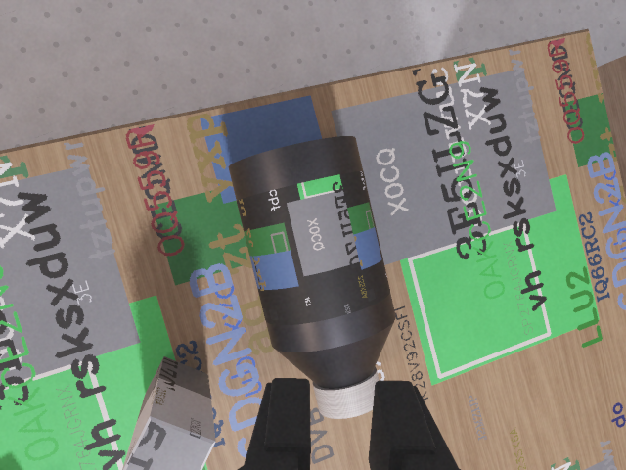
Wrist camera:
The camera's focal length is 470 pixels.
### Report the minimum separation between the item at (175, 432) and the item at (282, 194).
32 mm

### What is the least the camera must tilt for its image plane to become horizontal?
14°

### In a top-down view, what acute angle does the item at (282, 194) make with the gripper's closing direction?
75°

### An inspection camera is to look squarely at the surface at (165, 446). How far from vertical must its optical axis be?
0°

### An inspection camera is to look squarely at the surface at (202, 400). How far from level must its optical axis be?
0°

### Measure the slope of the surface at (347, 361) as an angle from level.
35°

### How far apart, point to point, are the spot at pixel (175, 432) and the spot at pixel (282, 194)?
91 mm

